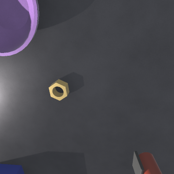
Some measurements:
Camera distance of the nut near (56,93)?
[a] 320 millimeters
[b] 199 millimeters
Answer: b
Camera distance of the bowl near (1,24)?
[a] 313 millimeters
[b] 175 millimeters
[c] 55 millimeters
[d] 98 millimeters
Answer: b
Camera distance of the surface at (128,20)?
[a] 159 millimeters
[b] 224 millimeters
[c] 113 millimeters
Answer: a
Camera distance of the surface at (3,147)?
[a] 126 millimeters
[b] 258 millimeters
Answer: b
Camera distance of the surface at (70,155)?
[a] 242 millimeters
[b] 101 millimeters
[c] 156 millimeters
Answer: a
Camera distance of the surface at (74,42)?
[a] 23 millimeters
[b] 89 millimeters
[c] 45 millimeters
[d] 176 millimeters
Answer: d
